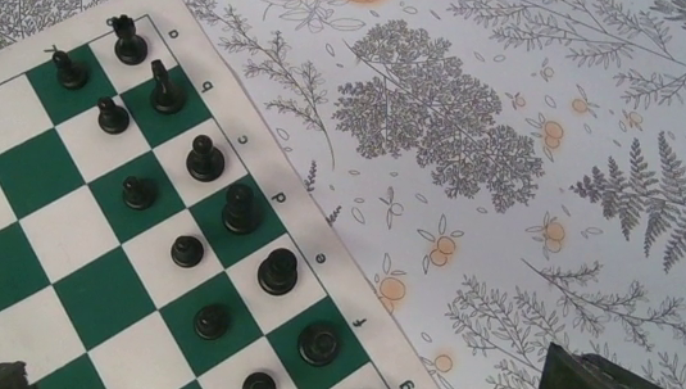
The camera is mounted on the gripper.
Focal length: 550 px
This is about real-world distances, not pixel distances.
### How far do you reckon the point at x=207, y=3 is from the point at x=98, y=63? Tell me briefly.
That's roughly 0.072 m.

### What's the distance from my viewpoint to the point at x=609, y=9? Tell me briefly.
It's 0.358 m away.

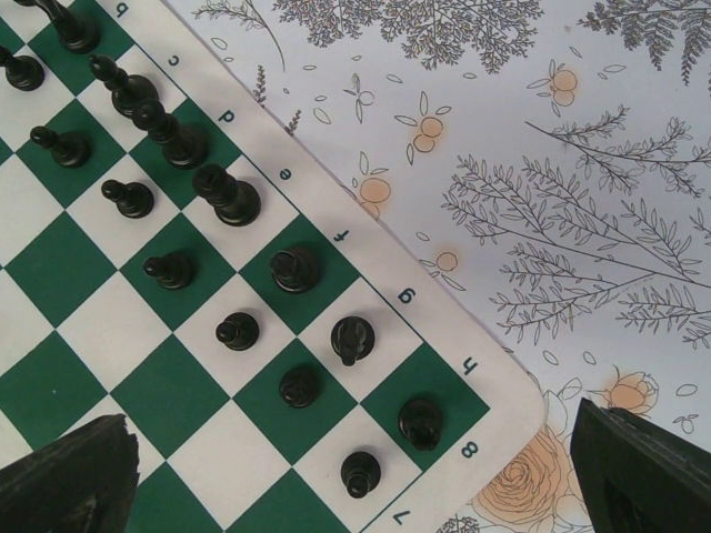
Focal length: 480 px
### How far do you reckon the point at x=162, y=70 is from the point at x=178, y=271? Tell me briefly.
That's roughly 0.094 m.

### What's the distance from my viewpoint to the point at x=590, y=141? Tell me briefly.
It's 0.203 m away.

